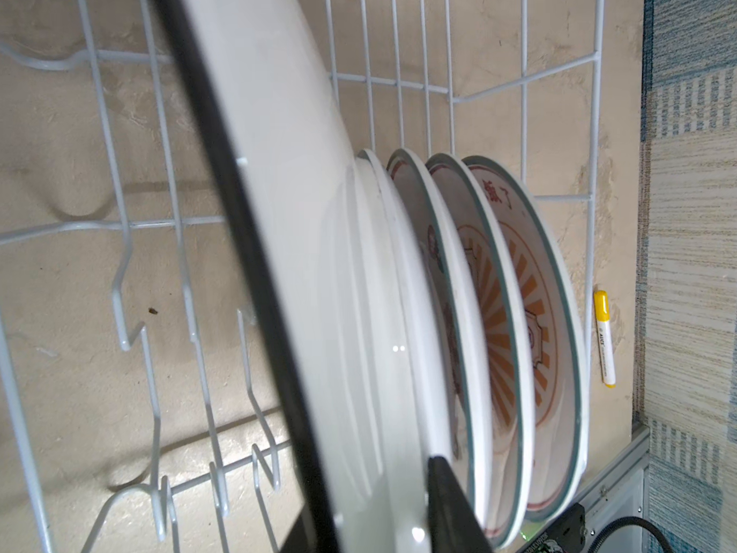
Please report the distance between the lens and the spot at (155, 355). 9in
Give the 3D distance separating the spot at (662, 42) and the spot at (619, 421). 21in
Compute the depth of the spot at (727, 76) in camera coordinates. 17in
